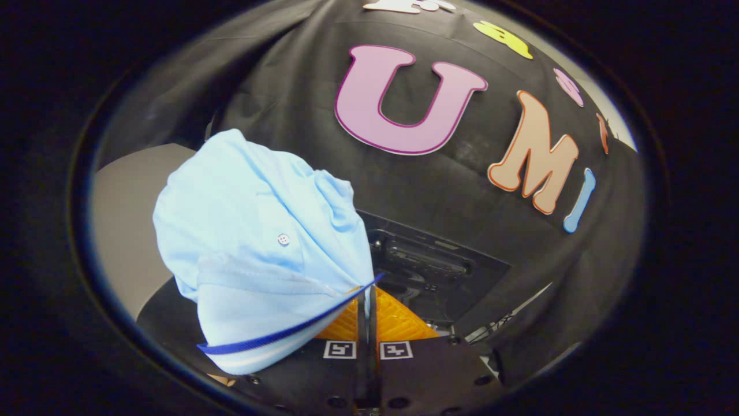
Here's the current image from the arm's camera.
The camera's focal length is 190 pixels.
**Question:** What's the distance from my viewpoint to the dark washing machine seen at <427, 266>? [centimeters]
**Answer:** 24.4 cm

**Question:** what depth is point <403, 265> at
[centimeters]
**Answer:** 24.6 cm

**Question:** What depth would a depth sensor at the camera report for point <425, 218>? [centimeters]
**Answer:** 43.6 cm

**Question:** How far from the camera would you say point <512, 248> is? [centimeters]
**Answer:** 44.7 cm

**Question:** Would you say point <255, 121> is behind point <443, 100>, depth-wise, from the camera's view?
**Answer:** yep

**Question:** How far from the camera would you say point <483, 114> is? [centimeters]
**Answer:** 29.6 cm

